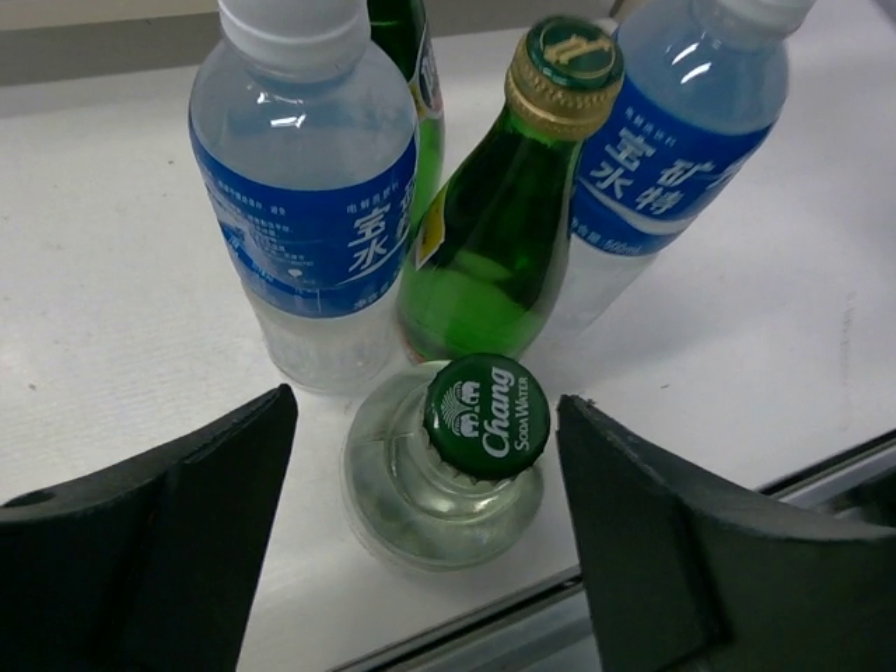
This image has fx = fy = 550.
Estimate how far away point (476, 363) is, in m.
0.119
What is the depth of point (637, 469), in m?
0.091
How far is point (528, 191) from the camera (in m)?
0.163
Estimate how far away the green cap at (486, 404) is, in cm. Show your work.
True size ~ 2.7 cm
Edges: (486, 354), (486, 480)
Size in the image = 480 - 354 = 126 px
Distance = focal length * true size / size in the image = 550 * 2.7 / 126 = 11.8 cm
